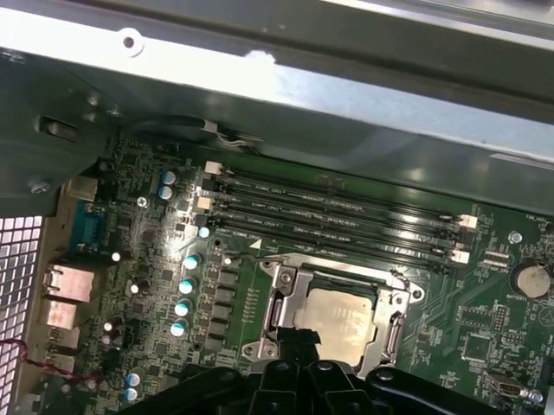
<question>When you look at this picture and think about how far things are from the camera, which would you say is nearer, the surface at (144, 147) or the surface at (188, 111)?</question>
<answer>the surface at (188, 111)</answer>
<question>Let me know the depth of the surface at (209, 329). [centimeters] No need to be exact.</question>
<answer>21 cm</answer>
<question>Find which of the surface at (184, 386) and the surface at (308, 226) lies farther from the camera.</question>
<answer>the surface at (308, 226)</answer>
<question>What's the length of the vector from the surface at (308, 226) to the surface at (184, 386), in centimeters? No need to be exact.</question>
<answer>13 cm</answer>
